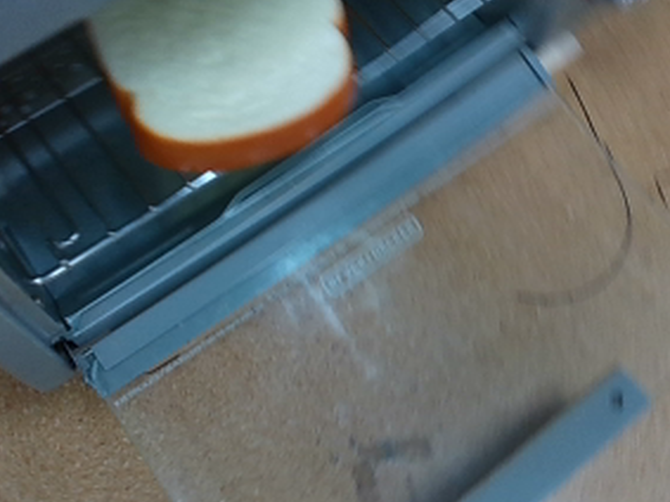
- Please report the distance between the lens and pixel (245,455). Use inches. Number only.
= 15.1
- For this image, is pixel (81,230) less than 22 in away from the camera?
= yes
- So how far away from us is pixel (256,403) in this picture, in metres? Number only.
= 0.395
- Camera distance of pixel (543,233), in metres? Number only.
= 0.439
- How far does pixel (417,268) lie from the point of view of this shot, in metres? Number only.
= 0.429
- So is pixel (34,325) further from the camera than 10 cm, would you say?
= yes
